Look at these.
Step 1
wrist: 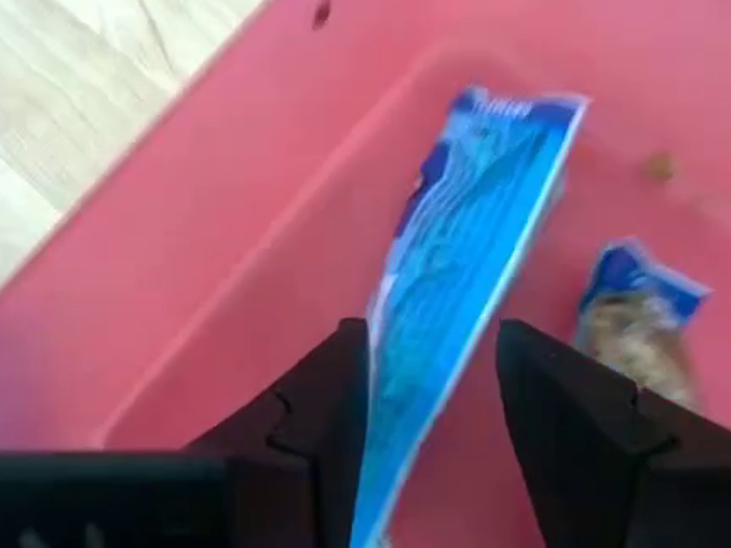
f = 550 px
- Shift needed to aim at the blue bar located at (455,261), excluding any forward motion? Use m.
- Right by 0.005 m, up by 0.011 m
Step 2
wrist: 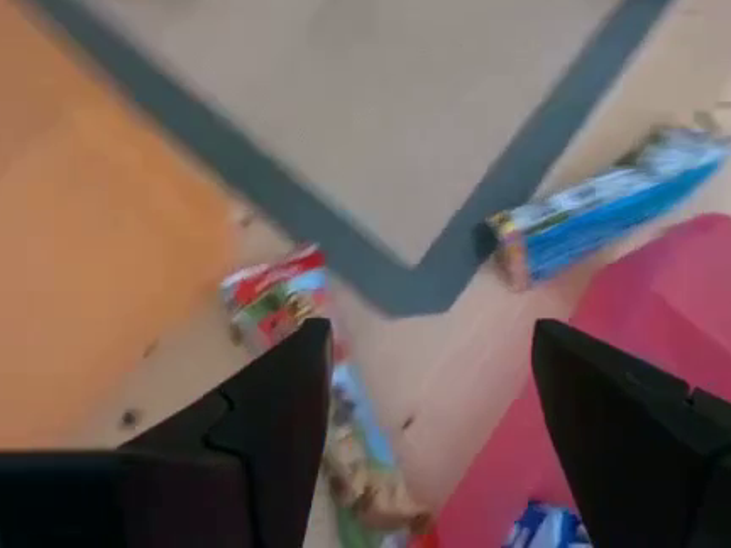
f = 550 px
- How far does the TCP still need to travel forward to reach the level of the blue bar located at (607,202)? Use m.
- 0.150 m
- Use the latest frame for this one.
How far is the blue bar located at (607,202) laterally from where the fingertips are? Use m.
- Right by 0.095 m
